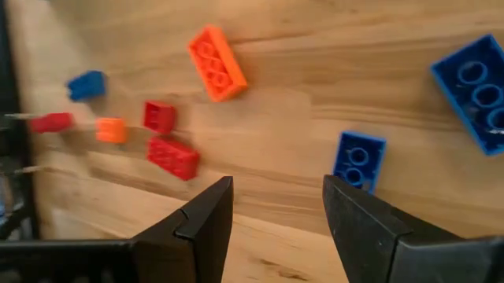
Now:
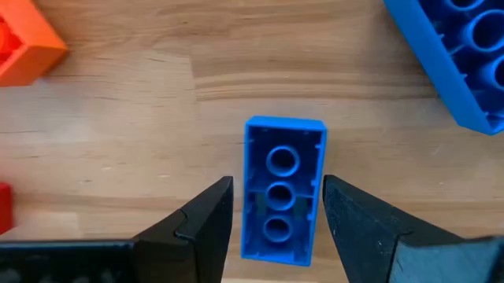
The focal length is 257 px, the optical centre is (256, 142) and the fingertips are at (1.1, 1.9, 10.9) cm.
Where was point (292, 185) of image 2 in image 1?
[361, 171]
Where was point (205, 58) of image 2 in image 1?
[319, 95]
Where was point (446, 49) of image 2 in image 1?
[458, 104]
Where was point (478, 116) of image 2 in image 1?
[480, 144]
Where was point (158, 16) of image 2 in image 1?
[296, 72]
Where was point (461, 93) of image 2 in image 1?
[470, 129]
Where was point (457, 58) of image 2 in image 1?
[469, 109]
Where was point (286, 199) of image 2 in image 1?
[356, 179]
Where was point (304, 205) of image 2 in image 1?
[366, 183]
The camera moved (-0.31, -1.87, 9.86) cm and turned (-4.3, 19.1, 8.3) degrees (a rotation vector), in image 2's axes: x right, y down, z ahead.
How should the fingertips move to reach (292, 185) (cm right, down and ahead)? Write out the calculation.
In image 1: (361, 171)
Lens distortion: small
Corrected for the turn = (361, 171) rotated by (4.3, -19.1, -8.3) degrees = (271, 142)
Disparity in y = 142 − 185 = -43 px
Pixels from centre = 142 − 142 = 0 px
Depth = (focal length × move down − pixels from centre × move ahead) / disparity = (257 × (-1.87) − 0 × 9.86) / (-43) = (-480.59 − 0) / (-43) = -480.59 / (-43) = 11.2 cm
Right of the camera = (x − centre x) × depth / focal length = (292 − 256) × 11.2 / 257 = 1.6 cm
Down from the camera = (y − centre y) × depth / focal length = (185 − 142) × 11.2 / 257 = 1.9 cm
Offset = (right, down, depth) − fingertips = (1.6, 1.9, 11.2) − (1.1, 1.9, 10.9) = (0.5, 0.0, 0.3) cm
Between the fingers? yes
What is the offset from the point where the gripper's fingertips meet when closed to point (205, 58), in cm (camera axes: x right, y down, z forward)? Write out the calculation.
In image 1: (319, 95)
Lens distortion: small
Corrected for the turn = (319, 95) rotated by (4.3, -19.1, -8.3) degrees = (224, 73)
Disparity in x = 224 − 205 = 19 px
Pixels from centre = 224 − 256 = -32 px
Depth = (focal length × move right − pixels from centre × move ahead) / disparity = (257 × (-0.31) − (-32) × 9.86) / 19 = (-79.67 − (-315.52)) / 19 = 235.85 / 19 = 12.4 cm
Right of the camera = (x − centre x) × depth / focal length = (205 − 256) × 12.4 / 257 = -2.5 cm
Down from the camera = (y − centre y) × depth / focal length = (58 − 142) × 12.4 / 257 = -4.1 cm
Offset = (right, down, depth) − fingertips = (-2.5, -4.1, 12.4) − (1.1, 1.9, 10.9) = (-3.6, -6.0, 1.5) cm
Between the fingers? no
